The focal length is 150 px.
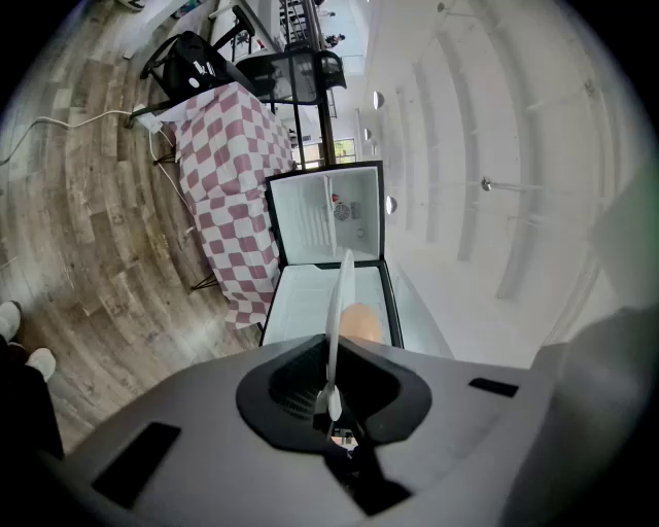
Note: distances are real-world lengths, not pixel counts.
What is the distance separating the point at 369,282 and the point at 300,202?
533mm

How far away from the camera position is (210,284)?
0.890 m

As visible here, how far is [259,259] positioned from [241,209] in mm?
209

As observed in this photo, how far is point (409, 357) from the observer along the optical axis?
2.70 inches

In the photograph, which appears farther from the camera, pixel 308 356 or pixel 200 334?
pixel 200 334

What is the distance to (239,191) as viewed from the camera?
48.8cm

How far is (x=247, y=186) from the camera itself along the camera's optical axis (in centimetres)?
49.0

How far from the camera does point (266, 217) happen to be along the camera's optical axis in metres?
0.607

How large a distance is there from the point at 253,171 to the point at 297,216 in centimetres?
33.5

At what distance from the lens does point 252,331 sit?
1.505 m

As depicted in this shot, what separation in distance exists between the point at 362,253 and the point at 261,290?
0.494m

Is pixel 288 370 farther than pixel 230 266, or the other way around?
pixel 230 266

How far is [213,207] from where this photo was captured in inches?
20.34

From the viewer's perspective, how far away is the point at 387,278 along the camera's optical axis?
21.91 inches

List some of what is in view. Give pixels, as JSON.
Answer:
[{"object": "egg", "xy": [360, 322]}, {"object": "plate", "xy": [337, 309]}]

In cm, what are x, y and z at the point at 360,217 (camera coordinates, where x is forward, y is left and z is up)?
(77.8, -16.7, 23.1)

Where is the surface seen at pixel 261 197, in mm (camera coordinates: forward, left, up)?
(564, 269, 260)

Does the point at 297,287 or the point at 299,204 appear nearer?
the point at 297,287
